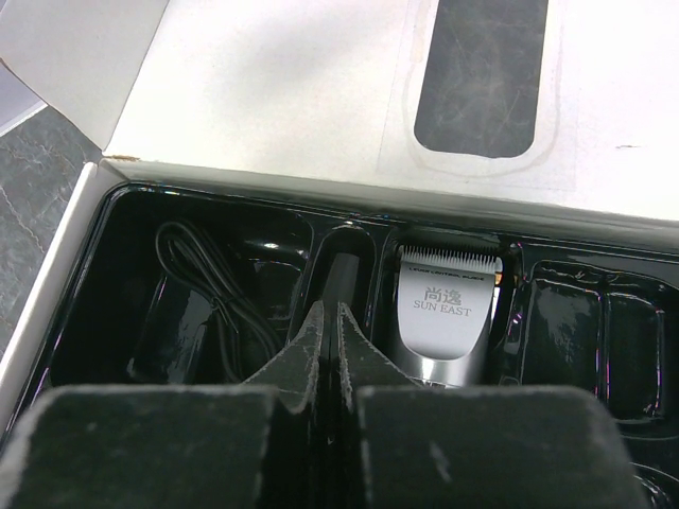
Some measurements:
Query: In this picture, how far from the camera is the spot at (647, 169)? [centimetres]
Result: Its depth is about 14.3 cm.
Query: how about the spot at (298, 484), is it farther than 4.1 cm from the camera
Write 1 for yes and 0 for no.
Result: 1
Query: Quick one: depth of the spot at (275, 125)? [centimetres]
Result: Approximately 17.9 cm.
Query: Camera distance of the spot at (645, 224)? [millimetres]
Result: The camera is 140 mm from the spot at (645, 224).
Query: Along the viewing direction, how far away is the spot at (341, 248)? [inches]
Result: Maybe 6.7 in.
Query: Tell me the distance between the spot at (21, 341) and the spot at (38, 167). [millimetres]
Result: approx 166 mm
